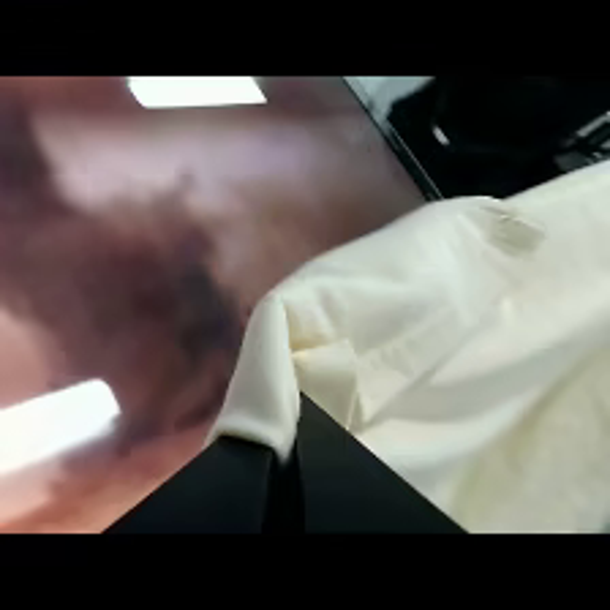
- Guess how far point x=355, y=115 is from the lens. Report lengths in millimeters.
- 1178 millimeters
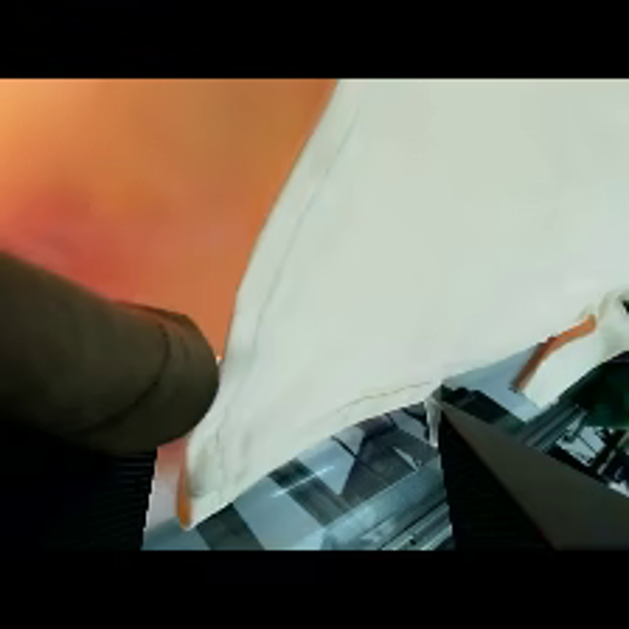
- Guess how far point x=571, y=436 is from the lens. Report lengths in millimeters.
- 880 millimeters
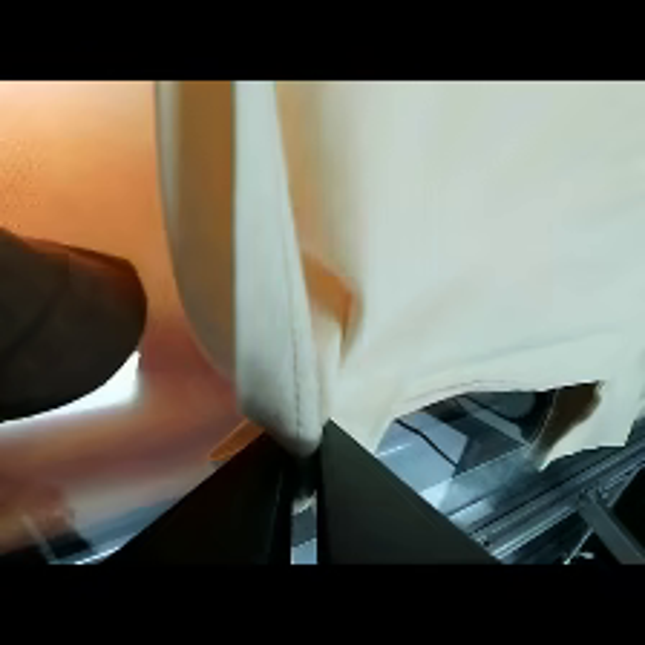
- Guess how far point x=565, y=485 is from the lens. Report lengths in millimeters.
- 577 millimeters
